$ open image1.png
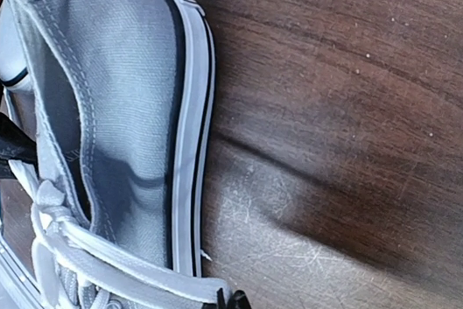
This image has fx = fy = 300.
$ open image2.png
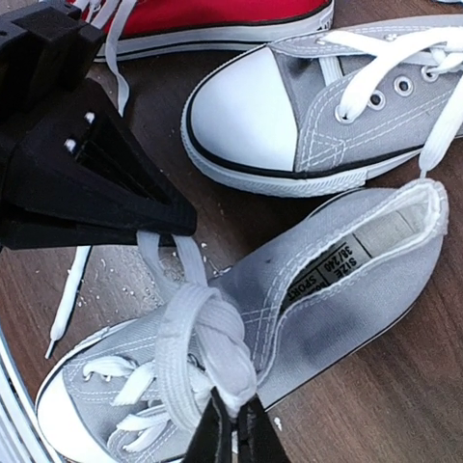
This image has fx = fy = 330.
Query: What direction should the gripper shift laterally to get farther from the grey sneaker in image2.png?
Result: left
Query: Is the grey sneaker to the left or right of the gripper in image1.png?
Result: left
